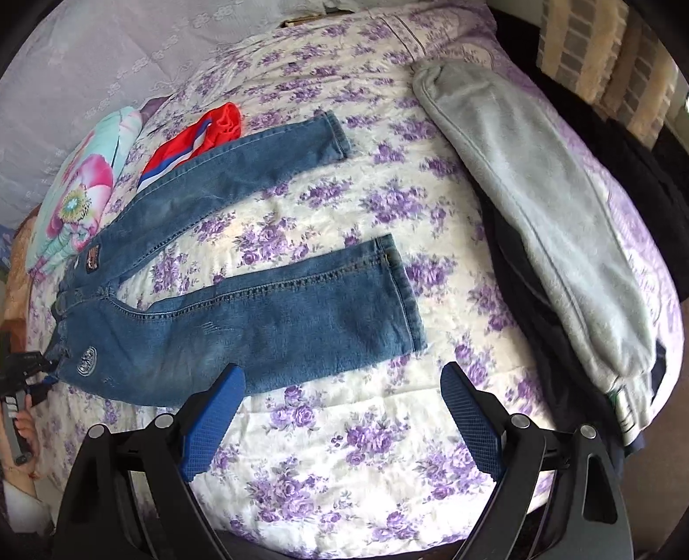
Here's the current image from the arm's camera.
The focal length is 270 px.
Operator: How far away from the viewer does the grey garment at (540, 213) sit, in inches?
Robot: Approximately 9.0 in.
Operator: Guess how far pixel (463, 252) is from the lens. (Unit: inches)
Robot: Approximately 10.2 in.
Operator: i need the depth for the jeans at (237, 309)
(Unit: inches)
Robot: Approximately 10.4 in.
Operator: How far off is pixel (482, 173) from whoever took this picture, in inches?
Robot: Approximately 10.1 in.
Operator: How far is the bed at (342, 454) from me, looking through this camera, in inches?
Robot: Approximately 7.7 in.
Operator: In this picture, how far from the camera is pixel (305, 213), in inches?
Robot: Approximately 12.2 in.
